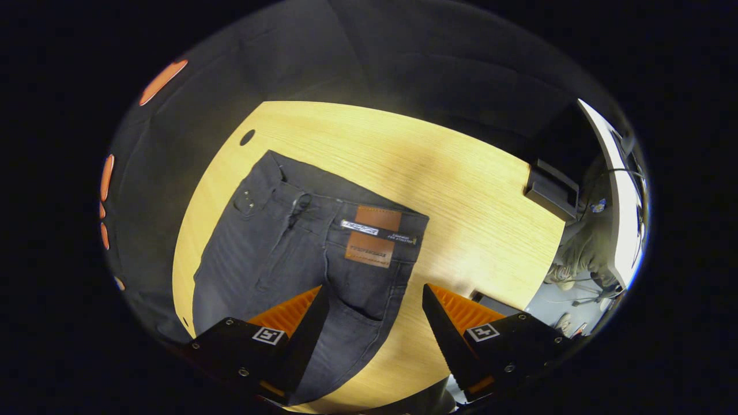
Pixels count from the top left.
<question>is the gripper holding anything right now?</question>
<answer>No, the gripper's jaws are open and it isn't holding anything.</answer>
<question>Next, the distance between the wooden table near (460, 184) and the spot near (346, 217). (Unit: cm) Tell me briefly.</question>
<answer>Just about 14.3 centimetres.</answer>
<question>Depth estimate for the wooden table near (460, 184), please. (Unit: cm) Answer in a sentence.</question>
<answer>Its depth is about 19.9 centimetres.</answer>
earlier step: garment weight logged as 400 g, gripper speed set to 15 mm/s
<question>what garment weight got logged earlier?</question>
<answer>The garment weight was logged as 400 g.</answer>
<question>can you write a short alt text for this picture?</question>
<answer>A fisheye view of an open gripper with orange-lined fingers above dark pants lying on a light wooden table.</answer>
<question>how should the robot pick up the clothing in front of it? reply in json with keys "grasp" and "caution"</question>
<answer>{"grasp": "pinch a thick edge such as the waistband between the jaws", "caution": "lift slowly so the fabric doesn't bunch up or slide off the table"}</answer>
